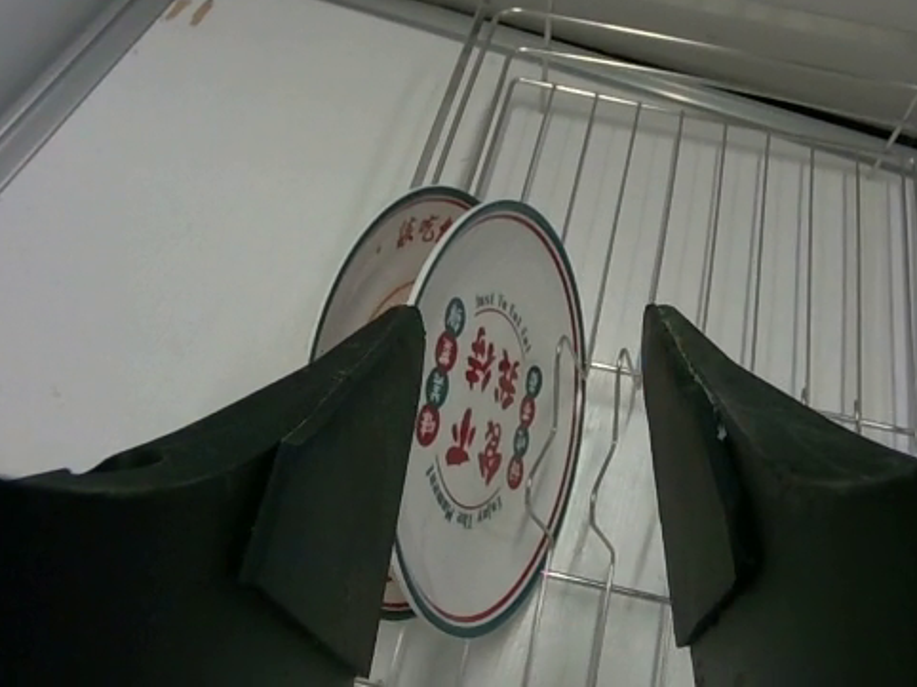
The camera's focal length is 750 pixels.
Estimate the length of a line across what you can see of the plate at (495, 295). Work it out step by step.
Actual size: about 17.1 cm
Edge pixels: (480, 633), (505, 202)
Apparent size = sqrt((505 - 480)^2 + (633 - 202)^2) = 432 px
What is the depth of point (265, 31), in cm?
54.1
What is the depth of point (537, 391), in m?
0.37
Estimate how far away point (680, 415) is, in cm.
9.7
